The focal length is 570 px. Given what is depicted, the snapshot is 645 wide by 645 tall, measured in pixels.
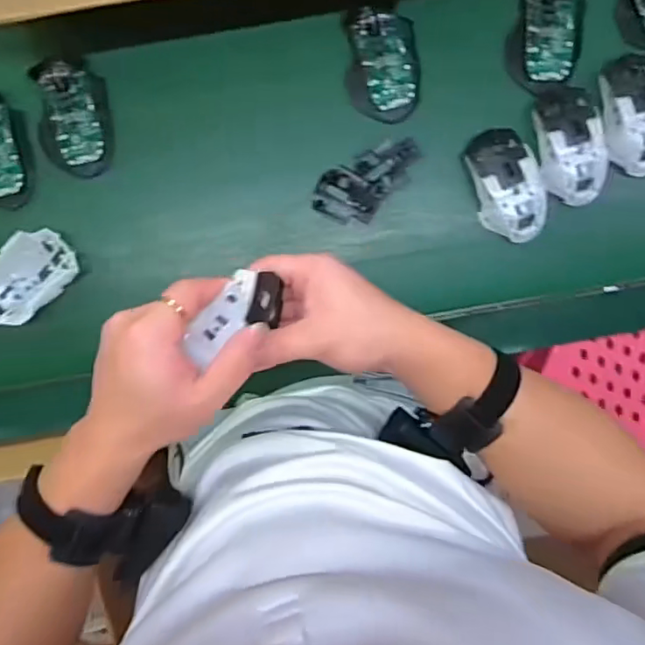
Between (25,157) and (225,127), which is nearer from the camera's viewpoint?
(25,157)

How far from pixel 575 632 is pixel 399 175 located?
17.95 inches

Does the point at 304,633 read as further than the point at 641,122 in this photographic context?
No

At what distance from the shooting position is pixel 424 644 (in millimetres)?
244

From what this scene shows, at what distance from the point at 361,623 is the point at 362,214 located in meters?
0.419

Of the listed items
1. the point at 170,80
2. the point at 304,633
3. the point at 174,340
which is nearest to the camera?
the point at 304,633

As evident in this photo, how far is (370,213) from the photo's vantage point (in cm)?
59.6

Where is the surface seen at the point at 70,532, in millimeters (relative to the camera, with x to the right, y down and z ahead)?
(-157, 131, 349)

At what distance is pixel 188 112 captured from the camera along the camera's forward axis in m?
0.704

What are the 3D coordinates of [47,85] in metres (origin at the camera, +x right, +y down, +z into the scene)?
(-0.270, -0.233, 0.560)

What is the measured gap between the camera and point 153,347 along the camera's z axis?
333mm

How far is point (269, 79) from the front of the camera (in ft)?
2.384

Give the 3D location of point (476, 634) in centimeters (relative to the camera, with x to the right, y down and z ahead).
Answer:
(6.6, 13.4, 24.2)

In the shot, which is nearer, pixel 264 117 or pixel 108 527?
pixel 108 527

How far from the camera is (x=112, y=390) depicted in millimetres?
349

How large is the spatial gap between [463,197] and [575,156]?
0.368ft

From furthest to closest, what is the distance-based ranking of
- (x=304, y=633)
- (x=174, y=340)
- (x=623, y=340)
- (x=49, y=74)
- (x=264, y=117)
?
(x=623, y=340) → (x=264, y=117) → (x=49, y=74) → (x=174, y=340) → (x=304, y=633)

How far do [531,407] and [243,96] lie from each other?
20.98 inches

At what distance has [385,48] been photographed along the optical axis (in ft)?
1.897

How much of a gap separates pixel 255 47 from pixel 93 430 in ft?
1.757

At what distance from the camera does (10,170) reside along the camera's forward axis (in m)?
0.586

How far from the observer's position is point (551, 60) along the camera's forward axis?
0.581 meters

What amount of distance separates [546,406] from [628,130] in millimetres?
334
